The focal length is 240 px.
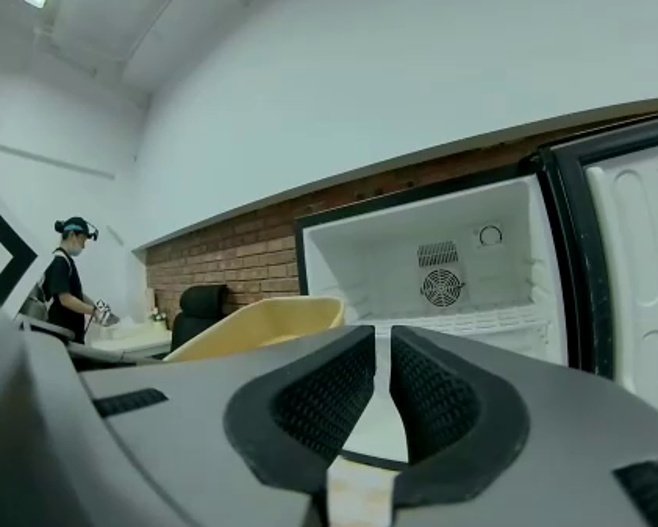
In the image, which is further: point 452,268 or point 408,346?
point 452,268

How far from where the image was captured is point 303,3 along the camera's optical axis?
0.827 m

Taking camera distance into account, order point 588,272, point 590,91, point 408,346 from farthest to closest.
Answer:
1. point 590,91
2. point 588,272
3. point 408,346

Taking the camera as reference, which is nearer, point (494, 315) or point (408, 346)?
point (408, 346)

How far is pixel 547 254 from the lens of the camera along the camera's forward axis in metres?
0.219

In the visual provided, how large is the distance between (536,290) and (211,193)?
137.2 centimetres

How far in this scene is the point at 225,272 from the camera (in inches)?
53.48

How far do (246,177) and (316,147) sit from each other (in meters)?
0.401

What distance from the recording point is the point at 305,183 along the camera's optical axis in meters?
0.827

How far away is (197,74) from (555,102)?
2259 millimetres

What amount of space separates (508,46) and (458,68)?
0.611ft

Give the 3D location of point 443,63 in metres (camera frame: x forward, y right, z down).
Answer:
(0.508, 0.335, -0.620)

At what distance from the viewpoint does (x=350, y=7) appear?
0.674m

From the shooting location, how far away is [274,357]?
87 mm

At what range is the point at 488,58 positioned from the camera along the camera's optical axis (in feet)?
1.403

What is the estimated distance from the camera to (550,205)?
0.206m

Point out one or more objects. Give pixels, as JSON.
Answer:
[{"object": "container", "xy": [247, 327]}]

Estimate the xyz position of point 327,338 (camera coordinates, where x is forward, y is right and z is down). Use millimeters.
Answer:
(101, -1, 31)
